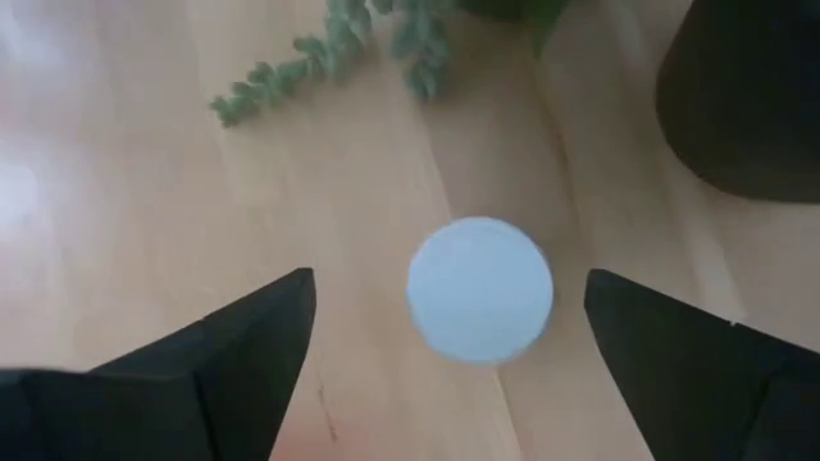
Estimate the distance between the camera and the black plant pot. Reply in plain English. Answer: It's about 10.5 cm away.
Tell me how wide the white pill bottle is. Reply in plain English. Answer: Maybe 3.1 cm.
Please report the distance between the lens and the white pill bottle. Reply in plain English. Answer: 8.8 cm from the camera.
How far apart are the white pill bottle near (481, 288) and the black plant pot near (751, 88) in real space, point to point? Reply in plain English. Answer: It comes to 8.9 cm.
